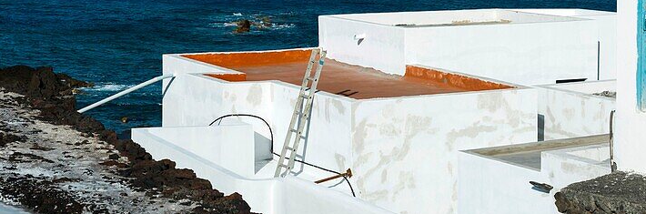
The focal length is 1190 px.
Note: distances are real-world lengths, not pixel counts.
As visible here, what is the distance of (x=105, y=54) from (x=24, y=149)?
37370mm

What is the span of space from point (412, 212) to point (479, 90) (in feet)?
8.74

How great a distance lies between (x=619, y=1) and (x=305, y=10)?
228 feet

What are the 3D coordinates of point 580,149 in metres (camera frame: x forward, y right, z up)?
(13.81, 2.94, -0.49)

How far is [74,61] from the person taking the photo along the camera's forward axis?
51585 mm

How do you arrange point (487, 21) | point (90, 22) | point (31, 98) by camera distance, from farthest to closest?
point (90, 22) > point (487, 21) > point (31, 98)

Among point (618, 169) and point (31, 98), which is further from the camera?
point (31, 98)

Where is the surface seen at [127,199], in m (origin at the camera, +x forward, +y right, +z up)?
(14.08, -2.33, -1.11)

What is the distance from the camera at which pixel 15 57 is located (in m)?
53.6

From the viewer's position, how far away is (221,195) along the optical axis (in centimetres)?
1417

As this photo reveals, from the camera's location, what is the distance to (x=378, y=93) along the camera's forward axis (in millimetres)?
19400

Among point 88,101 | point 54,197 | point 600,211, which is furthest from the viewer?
point 88,101

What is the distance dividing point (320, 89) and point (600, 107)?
4640 mm

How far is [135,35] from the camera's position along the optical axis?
6259 cm

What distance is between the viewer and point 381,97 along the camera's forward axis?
17912 mm

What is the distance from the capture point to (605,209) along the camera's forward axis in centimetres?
931

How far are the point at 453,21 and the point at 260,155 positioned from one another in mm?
8526

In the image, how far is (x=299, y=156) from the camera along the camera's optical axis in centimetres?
1828

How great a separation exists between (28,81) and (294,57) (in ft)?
31.4

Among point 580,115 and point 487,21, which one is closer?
point 580,115

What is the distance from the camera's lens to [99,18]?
71783 millimetres

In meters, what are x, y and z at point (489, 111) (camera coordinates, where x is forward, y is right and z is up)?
(18.33, 2.55, -0.07)

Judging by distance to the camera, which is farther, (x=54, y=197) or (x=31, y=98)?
(x=31, y=98)
